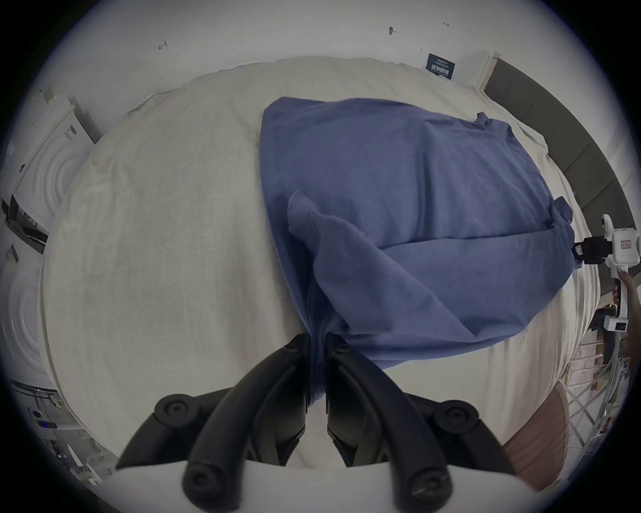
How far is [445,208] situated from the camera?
0.163 metres

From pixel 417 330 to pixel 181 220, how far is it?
23.8 centimetres

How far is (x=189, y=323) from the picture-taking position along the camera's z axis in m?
0.126

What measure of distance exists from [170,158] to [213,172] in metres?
0.111

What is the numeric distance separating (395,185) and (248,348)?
0.636ft

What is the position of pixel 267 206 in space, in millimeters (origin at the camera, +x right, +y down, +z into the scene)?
(-47, -45, 159)

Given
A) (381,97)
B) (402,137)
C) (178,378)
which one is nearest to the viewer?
(178,378)

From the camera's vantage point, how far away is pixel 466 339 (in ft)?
0.417

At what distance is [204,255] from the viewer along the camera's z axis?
0.477 ft

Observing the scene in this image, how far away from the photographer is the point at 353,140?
191 millimetres

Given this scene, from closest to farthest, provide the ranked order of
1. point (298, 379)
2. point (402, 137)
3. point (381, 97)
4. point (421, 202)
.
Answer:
point (298, 379), point (421, 202), point (402, 137), point (381, 97)

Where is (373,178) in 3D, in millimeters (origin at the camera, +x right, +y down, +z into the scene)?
(51, -77, 171)

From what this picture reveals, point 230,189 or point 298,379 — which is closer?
point 298,379

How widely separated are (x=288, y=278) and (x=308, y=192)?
0.078 metres

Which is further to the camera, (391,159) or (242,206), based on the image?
(391,159)

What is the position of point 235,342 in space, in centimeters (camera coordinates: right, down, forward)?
(-6.4, 6.4, 12.4)

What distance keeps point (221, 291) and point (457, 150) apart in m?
0.344

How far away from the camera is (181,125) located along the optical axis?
232mm

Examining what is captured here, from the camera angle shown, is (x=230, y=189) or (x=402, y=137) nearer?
(x=230, y=189)

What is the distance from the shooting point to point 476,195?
17.6 cm

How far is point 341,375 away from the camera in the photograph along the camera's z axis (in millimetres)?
70

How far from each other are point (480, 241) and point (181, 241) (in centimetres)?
30.5

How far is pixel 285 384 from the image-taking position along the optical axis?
0.066 meters
